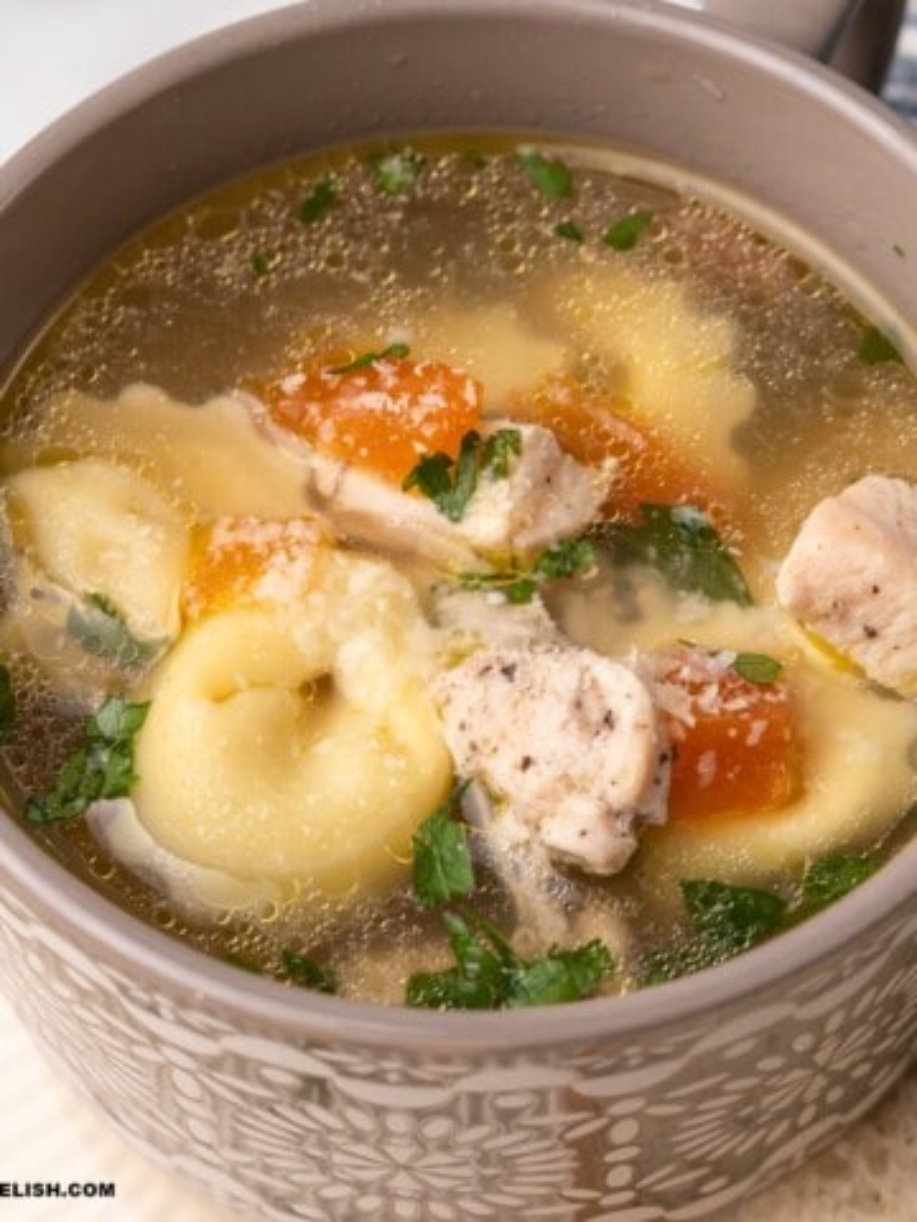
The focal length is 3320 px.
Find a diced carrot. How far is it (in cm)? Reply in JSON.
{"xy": [378, 411], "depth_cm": 38.4}
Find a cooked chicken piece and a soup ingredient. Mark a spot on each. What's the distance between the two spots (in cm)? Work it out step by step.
Cooked chicken piece: at (487, 515), depth ~ 37.4 cm
Soup ingredient: at (299, 734), depth ~ 36.6 cm
Gap in the image plane ~ 3.2 cm
Depth gap = 37.4 - 36.6 = 0.8 cm
Distance = sqrt(gap in the image plane**2 + depth gap**2) = sqrt(3.2**2 + 0.8**2) = 3.3 cm
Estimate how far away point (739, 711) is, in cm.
35.9
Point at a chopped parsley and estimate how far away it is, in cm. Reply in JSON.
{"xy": [505, 971], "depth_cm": 34.6}
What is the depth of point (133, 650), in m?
0.370
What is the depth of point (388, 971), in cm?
34.9
